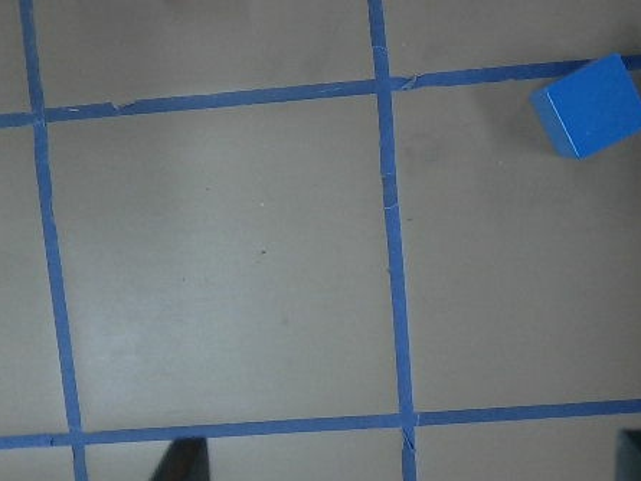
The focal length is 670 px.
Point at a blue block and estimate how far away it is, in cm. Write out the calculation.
Pixel: (591, 110)
Edge pixels: (546, 132), (634, 87)
Size in pixels = sqrt((634 - 546)**2 + (132 - 87)**2) = 99 px
True size ~ 6.1 cm
Depth = focal length * true size / size in pixels = 670 * 6.1 / 99 = 41.3 cm
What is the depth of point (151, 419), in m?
0.492
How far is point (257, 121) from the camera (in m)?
0.466
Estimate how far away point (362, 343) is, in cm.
47.8
